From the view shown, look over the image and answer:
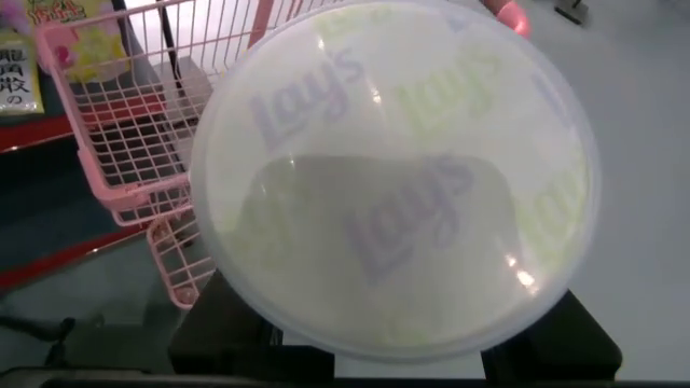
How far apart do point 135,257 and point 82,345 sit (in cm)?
24.7

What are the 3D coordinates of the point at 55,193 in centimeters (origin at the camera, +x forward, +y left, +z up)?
(92.3, 74.4, 0.8)

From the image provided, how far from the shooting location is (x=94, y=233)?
36.04 inches

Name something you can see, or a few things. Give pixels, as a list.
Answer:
- chip can [394, 184]
- pink cart [108, 162]

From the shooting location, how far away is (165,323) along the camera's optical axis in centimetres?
98.5

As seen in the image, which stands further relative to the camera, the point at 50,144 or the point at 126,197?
the point at 50,144

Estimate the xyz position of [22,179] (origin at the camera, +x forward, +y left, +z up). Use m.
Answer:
(0.914, 0.822, 0.045)

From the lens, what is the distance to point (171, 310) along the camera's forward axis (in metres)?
1.000

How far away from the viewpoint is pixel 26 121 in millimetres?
628

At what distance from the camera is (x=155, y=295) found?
1002 millimetres

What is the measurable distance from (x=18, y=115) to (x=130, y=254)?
0.504 m

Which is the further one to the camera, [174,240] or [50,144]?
[174,240]

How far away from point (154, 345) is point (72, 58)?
729mm

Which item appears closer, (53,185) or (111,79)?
(111,79)

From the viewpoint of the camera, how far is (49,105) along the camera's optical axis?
2.121 ft

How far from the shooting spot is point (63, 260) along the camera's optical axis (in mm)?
935

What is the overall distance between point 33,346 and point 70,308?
0.106 m

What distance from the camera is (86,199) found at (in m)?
0.936
